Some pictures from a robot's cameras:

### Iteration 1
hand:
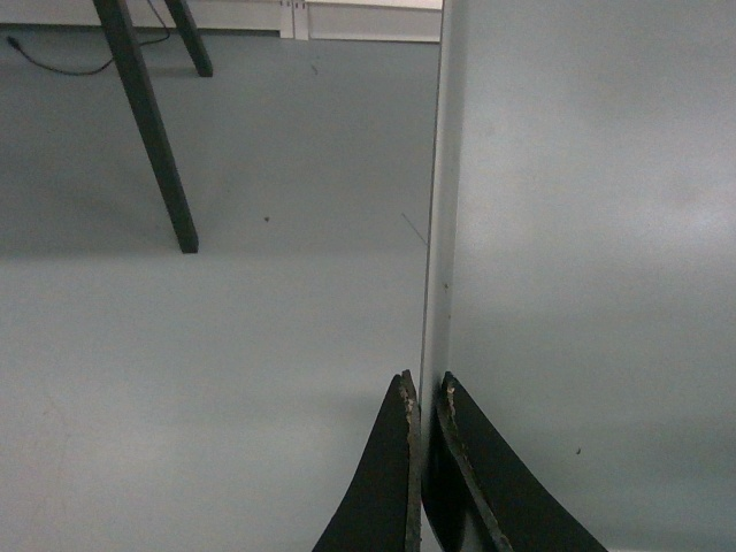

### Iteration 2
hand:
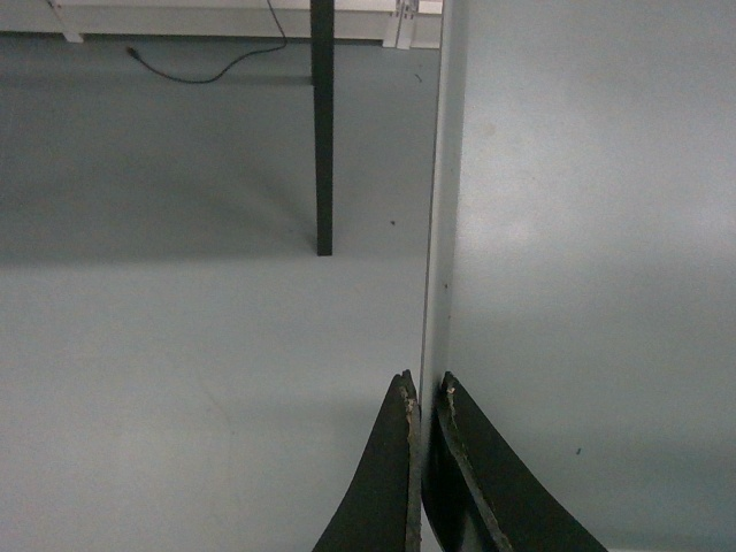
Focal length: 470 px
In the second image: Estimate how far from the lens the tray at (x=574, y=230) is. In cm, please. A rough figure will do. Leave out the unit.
11
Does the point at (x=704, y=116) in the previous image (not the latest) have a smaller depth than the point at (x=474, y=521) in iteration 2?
no
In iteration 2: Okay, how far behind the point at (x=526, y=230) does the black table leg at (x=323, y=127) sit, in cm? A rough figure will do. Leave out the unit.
72
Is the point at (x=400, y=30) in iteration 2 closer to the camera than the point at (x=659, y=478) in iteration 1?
no
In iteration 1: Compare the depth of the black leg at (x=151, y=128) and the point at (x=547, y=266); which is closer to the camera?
point at (x=547, y=266)
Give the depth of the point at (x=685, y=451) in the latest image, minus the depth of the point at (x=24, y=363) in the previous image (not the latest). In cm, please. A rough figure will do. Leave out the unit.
-81
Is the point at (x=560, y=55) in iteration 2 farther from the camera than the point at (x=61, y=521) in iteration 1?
no
